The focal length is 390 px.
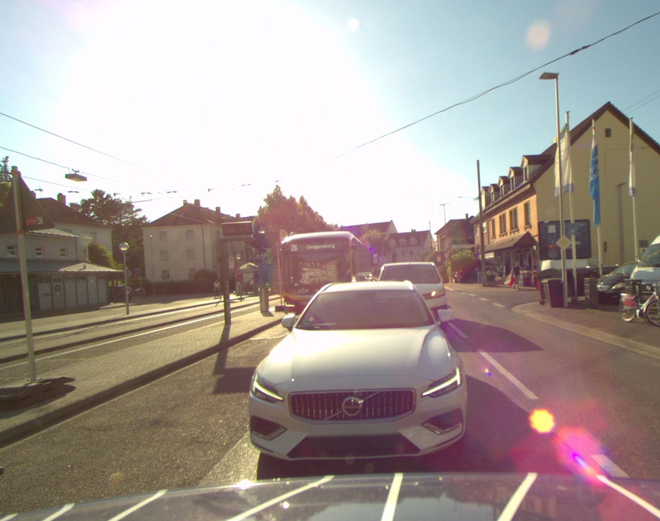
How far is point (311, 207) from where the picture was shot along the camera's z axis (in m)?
69.1

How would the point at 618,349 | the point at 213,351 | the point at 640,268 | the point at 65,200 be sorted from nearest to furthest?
the point at 618,349
the point at 213,351
the point at 640,268
the point at 65,200

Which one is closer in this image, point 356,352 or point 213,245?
point 356,352

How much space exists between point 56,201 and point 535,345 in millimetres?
75741

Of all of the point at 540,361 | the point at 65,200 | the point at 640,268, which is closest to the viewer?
the point at 540,361

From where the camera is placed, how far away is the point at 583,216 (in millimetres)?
26062

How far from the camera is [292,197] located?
58.8 metres

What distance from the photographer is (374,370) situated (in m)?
3.19

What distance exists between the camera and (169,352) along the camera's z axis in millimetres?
9629

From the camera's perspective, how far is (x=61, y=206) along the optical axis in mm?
68015

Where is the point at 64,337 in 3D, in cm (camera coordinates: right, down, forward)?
(-890, 274, 1549)

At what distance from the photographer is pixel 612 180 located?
1017 inches

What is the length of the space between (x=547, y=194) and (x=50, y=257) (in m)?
36.3

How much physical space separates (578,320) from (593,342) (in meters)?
2.99

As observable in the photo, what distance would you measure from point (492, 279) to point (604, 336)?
23271 mm

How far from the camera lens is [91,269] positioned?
33496mm

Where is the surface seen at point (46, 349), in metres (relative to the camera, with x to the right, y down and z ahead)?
(-7.26, 2.41, 11.88)

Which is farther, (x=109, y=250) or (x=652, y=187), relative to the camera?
(x=109, y=250)

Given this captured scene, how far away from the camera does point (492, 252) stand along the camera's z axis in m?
34.4

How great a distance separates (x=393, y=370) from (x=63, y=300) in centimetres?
3332

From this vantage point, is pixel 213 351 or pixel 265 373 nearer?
pixel 265 373

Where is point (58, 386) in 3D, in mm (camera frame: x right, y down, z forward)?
(-4274, 2074, 7249)

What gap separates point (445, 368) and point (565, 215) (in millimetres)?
28342
